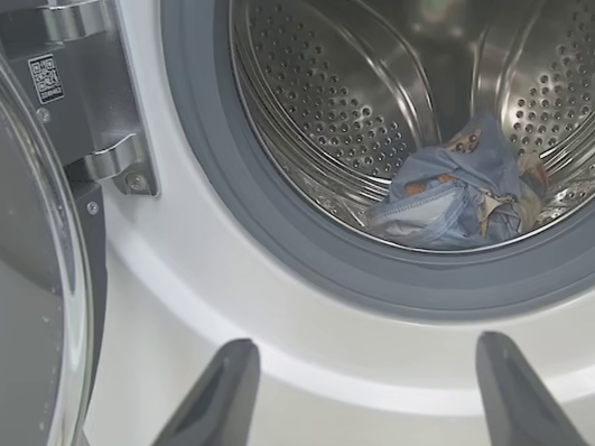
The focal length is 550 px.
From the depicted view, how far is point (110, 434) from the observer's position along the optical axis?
0.483 metres

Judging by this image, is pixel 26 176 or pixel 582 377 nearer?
pixel 26 176

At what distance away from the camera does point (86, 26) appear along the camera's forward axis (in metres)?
0.308

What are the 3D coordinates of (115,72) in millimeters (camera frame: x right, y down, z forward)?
(-101, -84, 330)

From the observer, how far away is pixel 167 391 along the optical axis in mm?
440

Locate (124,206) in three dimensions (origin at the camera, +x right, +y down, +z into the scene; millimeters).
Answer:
(-112, -10, 384)

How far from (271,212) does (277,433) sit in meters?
0.191

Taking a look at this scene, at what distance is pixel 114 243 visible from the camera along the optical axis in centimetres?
38.5

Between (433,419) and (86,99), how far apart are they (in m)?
0.319

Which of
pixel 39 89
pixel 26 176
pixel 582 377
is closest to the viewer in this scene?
pixel 26 176

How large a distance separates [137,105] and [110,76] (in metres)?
0.021

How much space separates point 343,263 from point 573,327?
17.0 cm

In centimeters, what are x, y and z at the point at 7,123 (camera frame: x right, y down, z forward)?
(-8.7, -3.0, 18.0)

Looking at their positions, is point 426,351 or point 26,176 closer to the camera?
point 26,176

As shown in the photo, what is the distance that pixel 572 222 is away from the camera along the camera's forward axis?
0.374 meters

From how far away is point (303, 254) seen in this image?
0.383m

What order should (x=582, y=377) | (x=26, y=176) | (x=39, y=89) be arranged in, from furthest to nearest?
(x=582, y=377) > (x=39, y=89) > (x=26, y=176)

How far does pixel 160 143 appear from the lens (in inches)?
14.04

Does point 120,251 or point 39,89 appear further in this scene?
point 120,251

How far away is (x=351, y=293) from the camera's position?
390 millimetres

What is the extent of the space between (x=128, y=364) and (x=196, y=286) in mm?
87

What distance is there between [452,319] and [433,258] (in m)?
0.051

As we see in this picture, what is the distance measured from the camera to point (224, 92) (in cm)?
34.3
